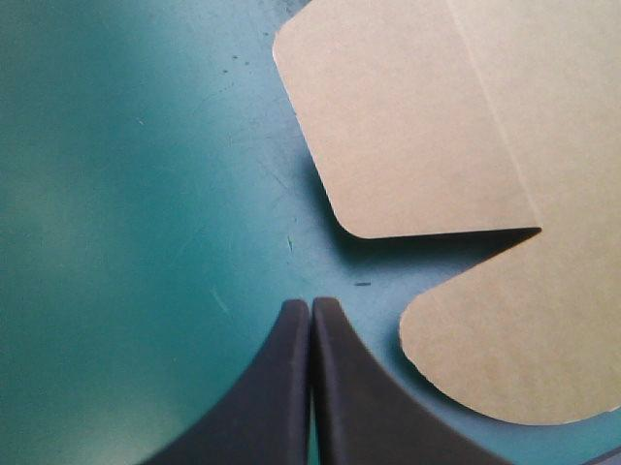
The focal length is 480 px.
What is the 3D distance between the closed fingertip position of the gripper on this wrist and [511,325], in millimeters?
144

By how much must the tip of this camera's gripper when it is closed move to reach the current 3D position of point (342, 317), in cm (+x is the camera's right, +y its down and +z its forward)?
(0.6, -0.8, -1.5)

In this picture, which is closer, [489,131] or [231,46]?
[489,131]

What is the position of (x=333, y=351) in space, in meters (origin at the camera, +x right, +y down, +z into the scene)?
(0.005, 0.027, 0.090)

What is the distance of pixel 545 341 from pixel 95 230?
0.860ft

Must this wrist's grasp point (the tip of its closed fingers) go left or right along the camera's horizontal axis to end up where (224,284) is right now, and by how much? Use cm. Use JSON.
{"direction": "left", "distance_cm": 5.1}

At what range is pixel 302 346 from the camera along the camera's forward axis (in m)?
0.092

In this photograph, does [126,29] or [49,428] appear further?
[126,29]

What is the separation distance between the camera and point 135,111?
0.336 meters

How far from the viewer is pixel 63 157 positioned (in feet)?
1.073

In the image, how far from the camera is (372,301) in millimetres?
278

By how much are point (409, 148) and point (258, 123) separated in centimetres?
12.5

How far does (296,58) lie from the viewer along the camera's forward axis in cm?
25.1

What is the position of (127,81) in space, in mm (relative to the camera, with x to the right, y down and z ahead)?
(-128, -91, 345)

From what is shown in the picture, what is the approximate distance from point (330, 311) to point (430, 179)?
0.145m

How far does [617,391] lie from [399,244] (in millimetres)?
126

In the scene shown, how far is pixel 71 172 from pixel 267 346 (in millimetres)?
279

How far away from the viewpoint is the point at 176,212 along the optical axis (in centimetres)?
30.7

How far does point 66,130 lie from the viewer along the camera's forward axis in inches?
13.18

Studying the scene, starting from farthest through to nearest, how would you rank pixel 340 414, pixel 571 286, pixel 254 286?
pixel 254 286 > pixel 571 286 > pixel 340 414

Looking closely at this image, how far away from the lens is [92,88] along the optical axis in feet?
1.133

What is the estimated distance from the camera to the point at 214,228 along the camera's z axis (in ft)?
0.988

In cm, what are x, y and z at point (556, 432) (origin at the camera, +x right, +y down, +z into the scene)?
(12.8, 11.5, 24.9)

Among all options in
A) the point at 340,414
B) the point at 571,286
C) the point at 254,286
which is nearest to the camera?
the point at 340,414

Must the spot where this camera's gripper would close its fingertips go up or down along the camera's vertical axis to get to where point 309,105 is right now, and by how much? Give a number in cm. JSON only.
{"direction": "up", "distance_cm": 8.5}

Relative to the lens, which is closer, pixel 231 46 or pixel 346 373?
pixel 346 373

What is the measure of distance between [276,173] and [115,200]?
0.345 ft
